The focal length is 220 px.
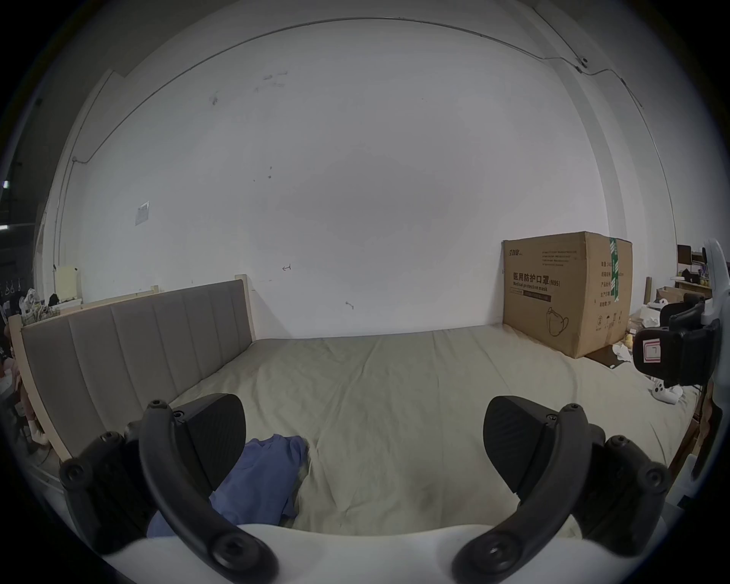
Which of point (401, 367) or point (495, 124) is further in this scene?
point (495, 124)

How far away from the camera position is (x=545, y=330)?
0.774 m

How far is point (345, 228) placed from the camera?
43.65 inches

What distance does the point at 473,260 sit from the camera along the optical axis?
1131mm

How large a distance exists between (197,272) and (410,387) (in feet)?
4.583

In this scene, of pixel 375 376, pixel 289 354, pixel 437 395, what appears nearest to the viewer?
pixel 437 395

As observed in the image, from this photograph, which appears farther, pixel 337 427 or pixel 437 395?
pixel 437 395

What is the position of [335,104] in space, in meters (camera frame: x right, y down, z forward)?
(-0.188, -1.163, 0.990)

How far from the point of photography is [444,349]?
872mm

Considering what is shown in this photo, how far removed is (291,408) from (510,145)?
1.795 meters

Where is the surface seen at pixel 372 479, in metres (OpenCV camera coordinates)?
(0.012, 0.337, 0.295)

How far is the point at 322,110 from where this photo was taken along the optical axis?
0.998 meters

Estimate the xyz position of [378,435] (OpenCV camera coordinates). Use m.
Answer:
(0.030, 0.319, 0.416)

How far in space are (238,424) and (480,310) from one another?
132.1 cm

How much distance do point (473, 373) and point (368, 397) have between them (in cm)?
36.4

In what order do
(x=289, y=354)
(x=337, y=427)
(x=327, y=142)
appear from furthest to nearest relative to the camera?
(x=327, y=142) > (x=289, y=354) > (x=337, y=427)

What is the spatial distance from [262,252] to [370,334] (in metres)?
0.769

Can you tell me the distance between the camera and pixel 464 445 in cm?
34.9

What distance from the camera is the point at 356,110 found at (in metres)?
0.997

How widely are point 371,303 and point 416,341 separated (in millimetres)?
319

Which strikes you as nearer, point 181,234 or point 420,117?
point 420,117

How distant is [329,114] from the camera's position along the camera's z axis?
1002mm

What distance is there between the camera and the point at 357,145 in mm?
1036
